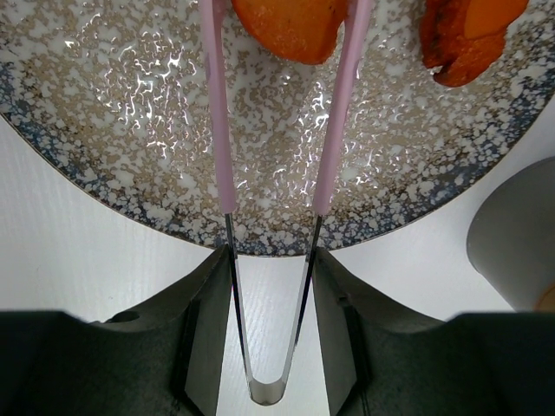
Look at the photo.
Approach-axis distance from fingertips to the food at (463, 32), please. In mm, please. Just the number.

59

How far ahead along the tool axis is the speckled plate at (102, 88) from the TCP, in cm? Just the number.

6.2

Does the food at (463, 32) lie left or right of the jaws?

right

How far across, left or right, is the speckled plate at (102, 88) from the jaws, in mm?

left: 81

